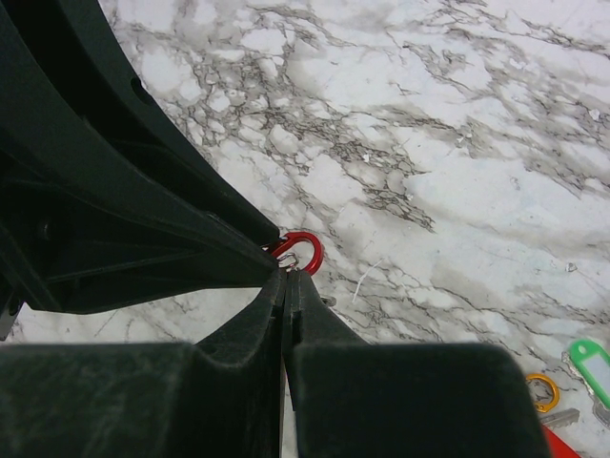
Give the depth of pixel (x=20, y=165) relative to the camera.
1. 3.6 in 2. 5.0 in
1.
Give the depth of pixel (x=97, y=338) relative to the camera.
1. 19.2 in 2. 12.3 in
2.
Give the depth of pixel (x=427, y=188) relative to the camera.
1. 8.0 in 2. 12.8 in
2.
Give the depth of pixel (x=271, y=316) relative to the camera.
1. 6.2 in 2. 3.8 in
2.
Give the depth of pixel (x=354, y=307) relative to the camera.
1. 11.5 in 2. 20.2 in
1.
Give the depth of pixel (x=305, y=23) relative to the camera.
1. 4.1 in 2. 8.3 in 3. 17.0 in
3.
